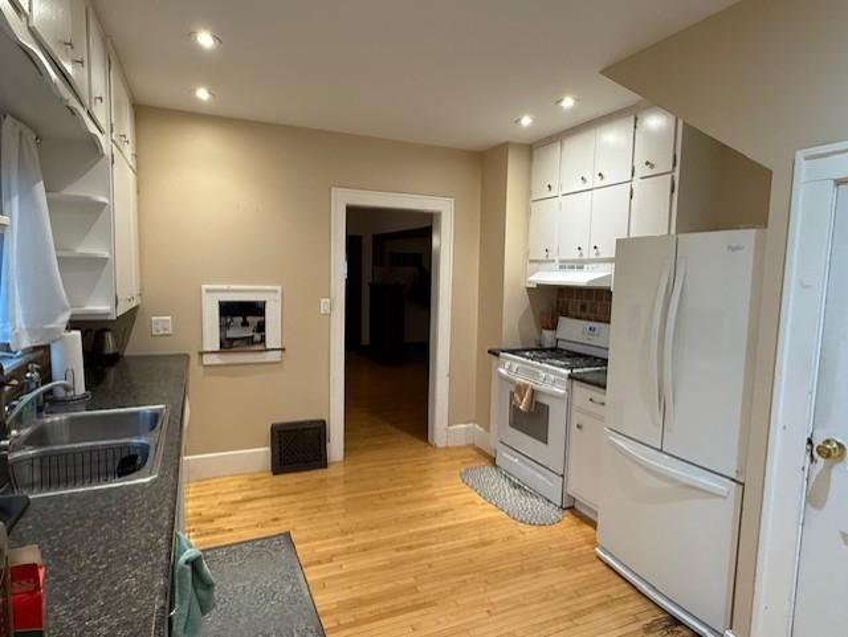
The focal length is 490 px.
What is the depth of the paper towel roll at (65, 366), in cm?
219.9
